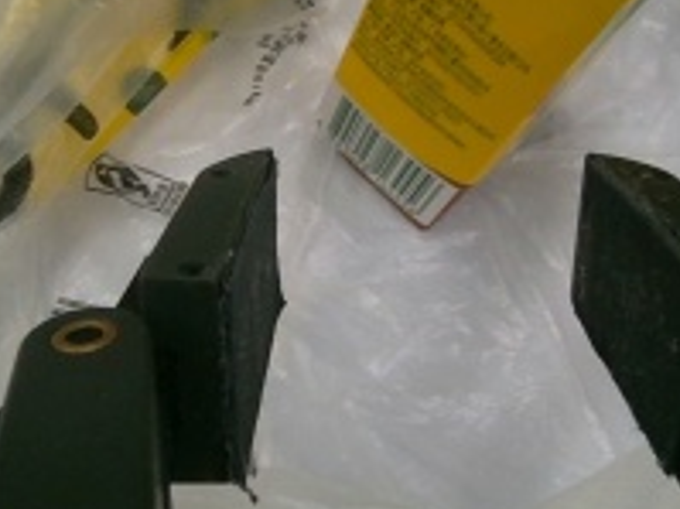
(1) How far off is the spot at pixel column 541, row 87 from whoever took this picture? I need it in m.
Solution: 0.132 m
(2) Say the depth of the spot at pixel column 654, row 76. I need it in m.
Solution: 0.221 m
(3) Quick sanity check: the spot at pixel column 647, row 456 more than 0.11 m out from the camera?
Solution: Yes
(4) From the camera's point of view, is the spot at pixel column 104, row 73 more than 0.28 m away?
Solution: No
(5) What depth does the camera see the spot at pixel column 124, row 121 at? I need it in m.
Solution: 0.170 m
